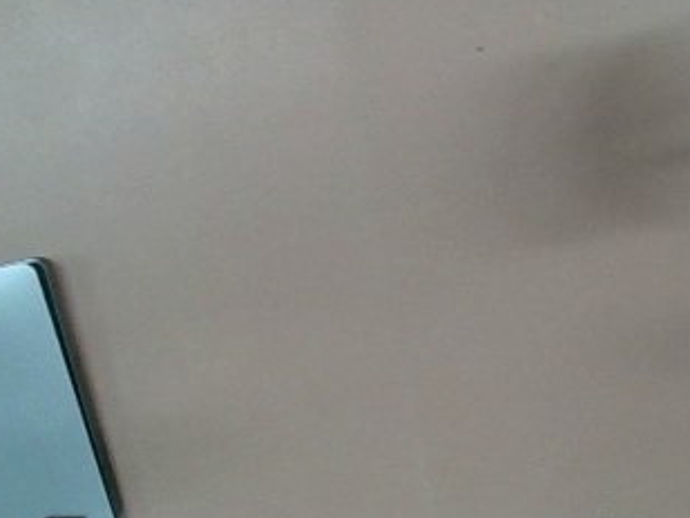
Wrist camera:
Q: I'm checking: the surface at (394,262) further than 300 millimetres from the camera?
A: yep
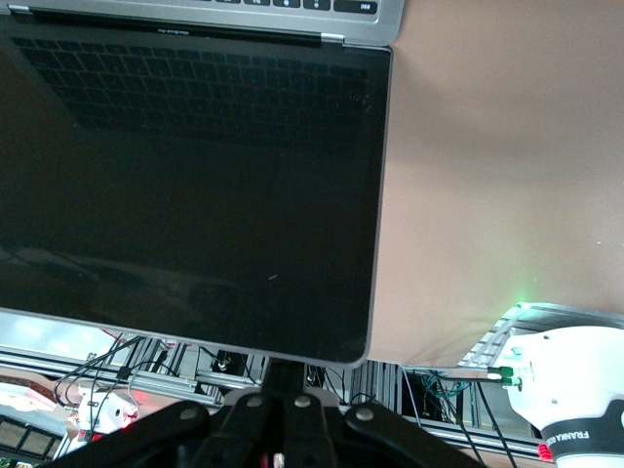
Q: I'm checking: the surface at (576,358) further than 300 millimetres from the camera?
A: yep
